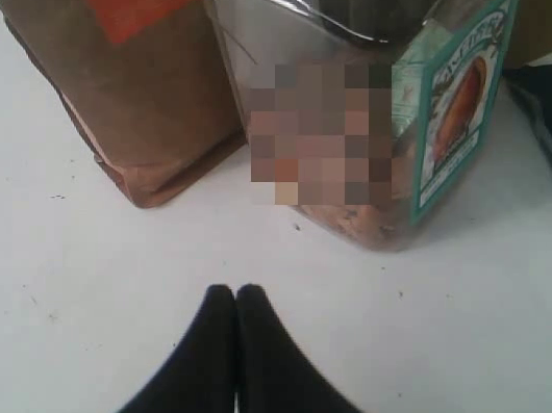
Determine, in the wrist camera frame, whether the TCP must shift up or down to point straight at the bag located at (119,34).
up
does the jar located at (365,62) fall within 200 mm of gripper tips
yes
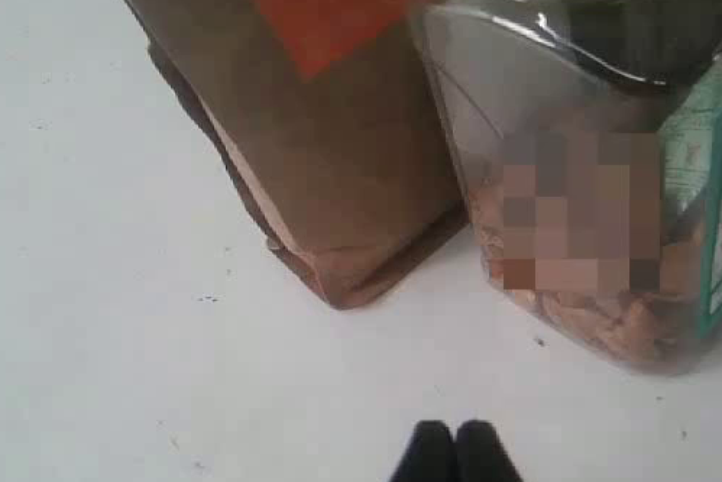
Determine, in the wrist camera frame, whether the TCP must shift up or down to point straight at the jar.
up
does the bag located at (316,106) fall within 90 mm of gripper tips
no
